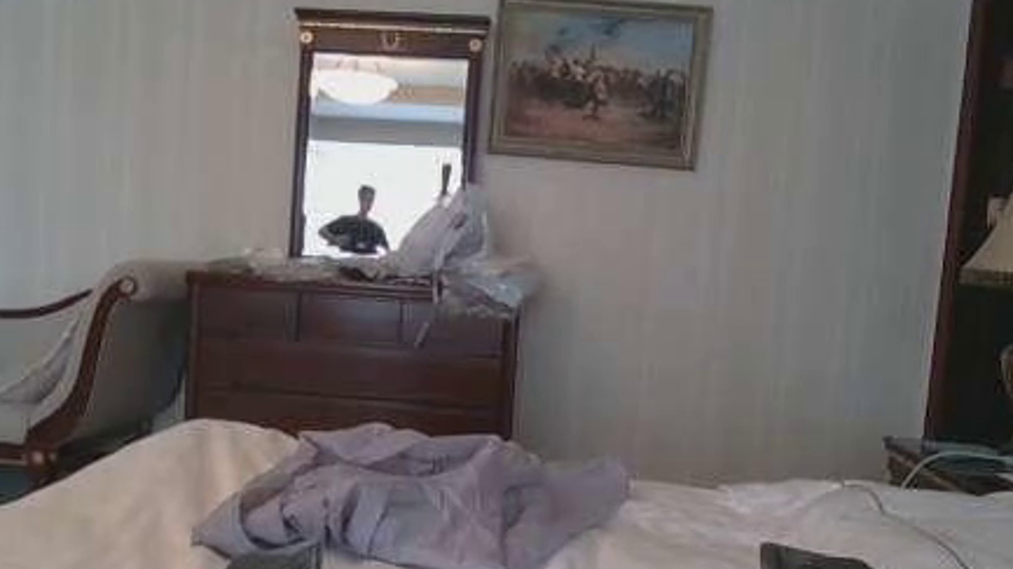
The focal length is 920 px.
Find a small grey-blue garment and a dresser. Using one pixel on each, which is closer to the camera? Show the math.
Small grey-blue garment: pixel (443, 504), depth ≈ 114.7 cm
Dresser: pixel (338, 352), depth ≈ 316.3 cm
Depths: 114.7 < 316.3
Answer: small grey-blue garment
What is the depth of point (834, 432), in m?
3.541
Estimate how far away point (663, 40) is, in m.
3.456
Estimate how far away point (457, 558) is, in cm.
107.2
